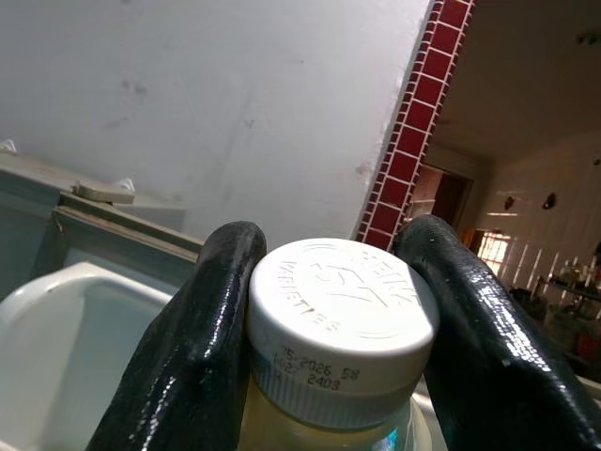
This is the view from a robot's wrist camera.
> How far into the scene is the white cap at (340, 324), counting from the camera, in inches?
2.5
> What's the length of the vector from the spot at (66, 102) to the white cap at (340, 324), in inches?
38.4
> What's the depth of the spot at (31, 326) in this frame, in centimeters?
22.2
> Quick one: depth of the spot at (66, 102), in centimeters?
83.2
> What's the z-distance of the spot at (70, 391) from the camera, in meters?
0.257
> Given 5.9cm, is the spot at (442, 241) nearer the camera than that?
No.
